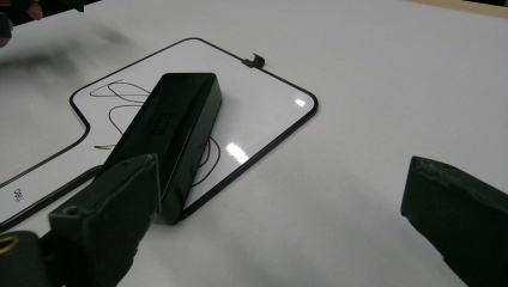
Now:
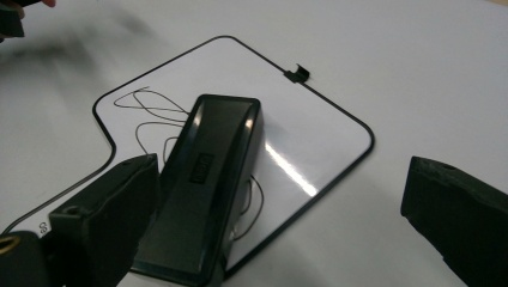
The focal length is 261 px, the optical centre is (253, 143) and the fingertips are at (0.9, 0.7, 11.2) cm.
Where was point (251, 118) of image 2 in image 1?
[206, 87]
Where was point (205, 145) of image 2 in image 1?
[166, 107]
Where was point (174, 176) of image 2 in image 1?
[137, 132]
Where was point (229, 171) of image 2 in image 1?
[185, 124]
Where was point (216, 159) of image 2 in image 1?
[175, 117]
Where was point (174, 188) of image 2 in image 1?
[137, 139]
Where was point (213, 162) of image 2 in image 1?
[172, 119]
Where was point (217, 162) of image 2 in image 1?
[175, 119]
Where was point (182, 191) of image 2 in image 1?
[144, 141]
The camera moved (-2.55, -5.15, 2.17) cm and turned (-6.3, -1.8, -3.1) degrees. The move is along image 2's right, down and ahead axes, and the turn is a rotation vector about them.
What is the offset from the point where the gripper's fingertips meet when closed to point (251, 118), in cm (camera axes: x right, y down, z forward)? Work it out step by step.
Same point in image 1: (206, 87)
Lens distortion: small
With the camera's turn undone = (206, 87) rotated by (6.3, 1.8, 3.1) degrees = (217, 54)
Disparity in y = 54 - 118 = -64 px
Pixels from centre = 54 - 143 = -89 px
Depth = (focal length * move down - pixels from centre * move ahead) / disparity = (261 * (-5.15) - (-89) * 2.17) / (-64) = (-1344.15 - (-193.13)) / (-64) = -1151.02 / (-64) = 18.0 cm
Right of the camera = (x - centre x) * depth / focal length = (251 - 253) * 18.0 / 261 = -0.1 cm
Down from the camera = (y - centre y) * depth / focal length = (118 - 143) * 18.0 / 261 = -1.7 cm
From the fingertips = (right, down, depth) - fingertips = (-0.1, -1.7, 18.0) - (0.9, 0.7, 11.2) = (-1.0, -2.4, 6.8) cm
Would the fingertips close on that exact spot? no
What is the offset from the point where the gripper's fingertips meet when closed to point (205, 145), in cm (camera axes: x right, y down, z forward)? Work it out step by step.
Same point in image 1: (166, 107)
Lens distortion: small
With the camera's turn undone = (166, 107) rotated by (6.3, 1.8, 3.1) degrees = (176, 73)
Disparity in y = 73 - 145 = -72 px
Pixels from centre = 73 - 143 = -70 px
Depth = (focal length * move down - pixels from centre * move ahead) / disparity = (261 * (-5.15) - (-70) * 2.17) / (-72) = (-1344.15 - (-151.9)) / (-72) = -1192.25 / (-72) = 16.6 cm
Right of the camera = (x - centre x) * depth / focal length = (205 - 253) * 16.6 / 261 = -3.1 cm
Down from the camera = (y - centre y) * depth / focal length = (145 - 143) * 16.6 / 261 = 0.1 cm
From the fingertips = (right, down, depth) - fingertips = (-3.1, 0.1, 16.6) - (0.9, 0.7, 11.2) = (-4.0, -0.6, 5.4) cm
Would the fingertips close on that exact spot? no
